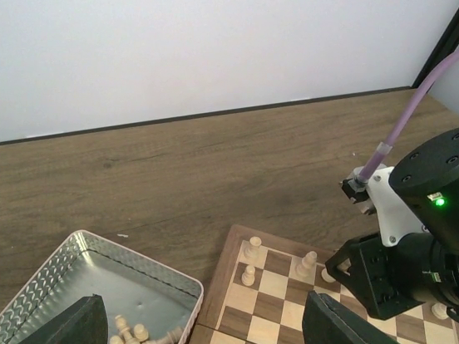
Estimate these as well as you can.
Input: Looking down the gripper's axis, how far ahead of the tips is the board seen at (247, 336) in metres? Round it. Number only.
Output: 0.17
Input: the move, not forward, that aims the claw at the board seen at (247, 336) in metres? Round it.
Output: right 0.04, down 0.20
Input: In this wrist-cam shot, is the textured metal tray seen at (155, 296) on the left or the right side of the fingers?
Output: left
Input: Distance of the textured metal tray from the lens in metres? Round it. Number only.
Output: 0.38
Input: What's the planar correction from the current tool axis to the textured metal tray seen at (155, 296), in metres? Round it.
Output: left 0.06, down 0.20
